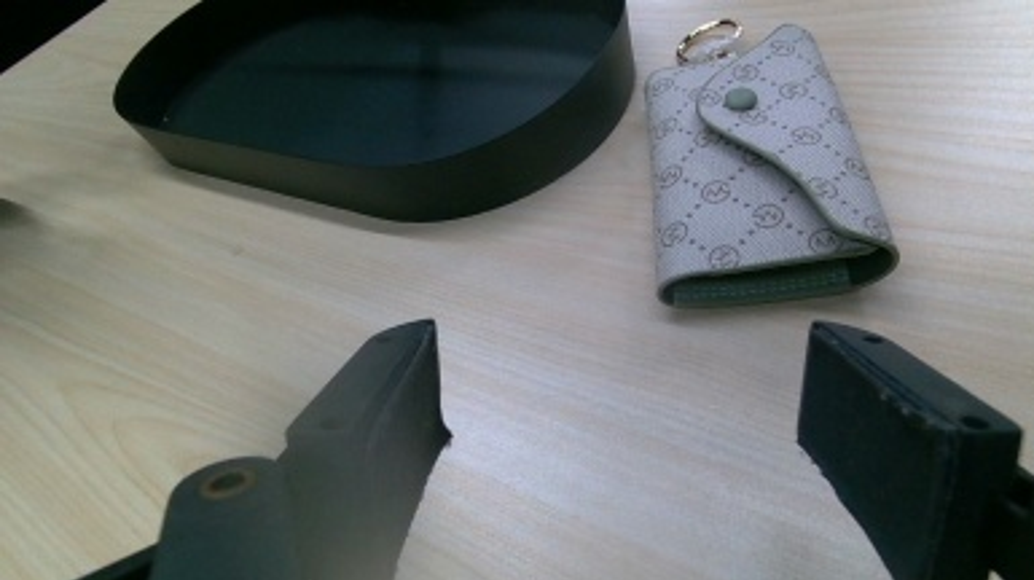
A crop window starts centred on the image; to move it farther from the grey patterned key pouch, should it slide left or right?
Left.

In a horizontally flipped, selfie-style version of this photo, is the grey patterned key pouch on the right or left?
Left.

